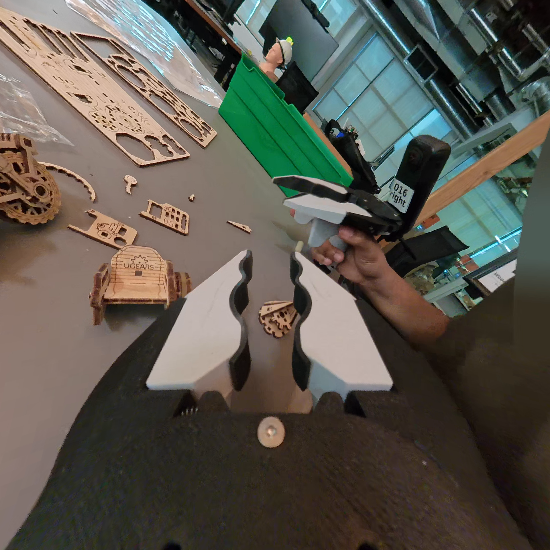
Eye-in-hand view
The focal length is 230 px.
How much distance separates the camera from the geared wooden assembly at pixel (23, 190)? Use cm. Estimated at 10.9 centimetres.
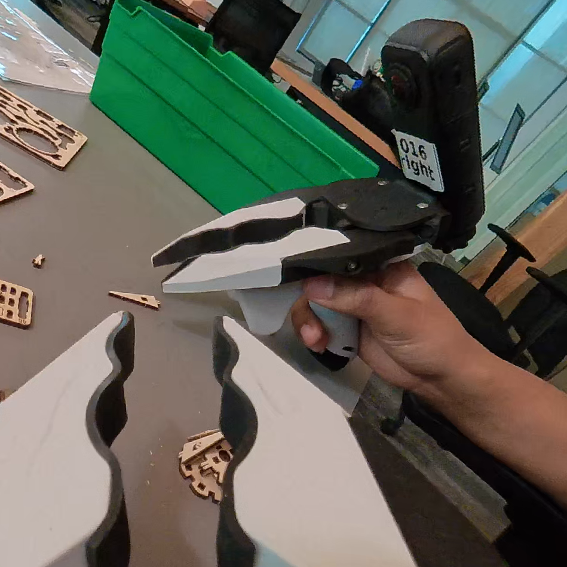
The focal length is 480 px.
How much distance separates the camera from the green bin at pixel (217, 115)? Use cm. Estimated at 47.7 centimetres.
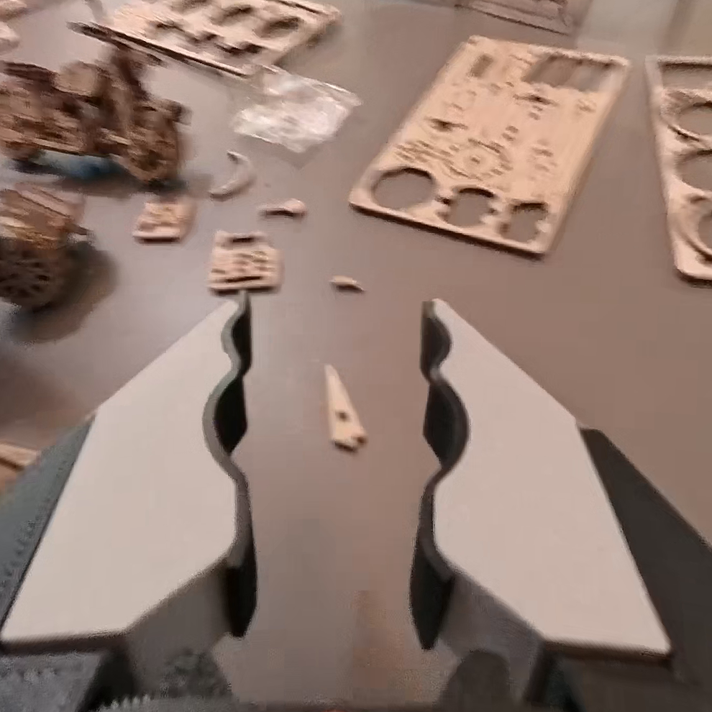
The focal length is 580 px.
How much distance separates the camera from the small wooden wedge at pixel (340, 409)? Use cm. Estimated at 20.4 centimetres.
